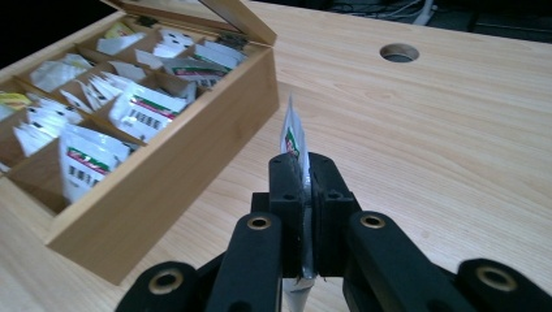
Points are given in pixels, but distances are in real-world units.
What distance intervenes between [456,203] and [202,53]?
0.267 meters

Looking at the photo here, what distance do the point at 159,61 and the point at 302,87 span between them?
16.1 cm

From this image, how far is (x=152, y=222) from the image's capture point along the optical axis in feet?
0.708

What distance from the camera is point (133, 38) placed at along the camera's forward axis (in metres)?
0.332

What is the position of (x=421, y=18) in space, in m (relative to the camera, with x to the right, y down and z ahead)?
(0.830, -0.782, 1.602)

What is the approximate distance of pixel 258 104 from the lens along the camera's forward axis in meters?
0.282

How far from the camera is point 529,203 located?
0.219 metres

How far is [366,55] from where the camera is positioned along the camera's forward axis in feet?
1.229

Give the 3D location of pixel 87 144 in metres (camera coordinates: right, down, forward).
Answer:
(-0.137, -0.008, 0.205)

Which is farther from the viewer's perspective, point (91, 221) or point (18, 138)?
point (18, 138)

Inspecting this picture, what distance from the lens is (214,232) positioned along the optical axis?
9.07 inches

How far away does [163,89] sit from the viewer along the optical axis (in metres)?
0.270

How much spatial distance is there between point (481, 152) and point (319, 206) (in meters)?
0.248

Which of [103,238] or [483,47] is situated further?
[483,47]

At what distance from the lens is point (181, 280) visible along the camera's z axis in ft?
0.182

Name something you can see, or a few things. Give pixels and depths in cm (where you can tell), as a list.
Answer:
- packet [293, 134]
- box [169, 182]: 21.6 cm

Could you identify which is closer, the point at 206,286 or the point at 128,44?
the point at 206,286

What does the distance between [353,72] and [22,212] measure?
34.0 centimetres
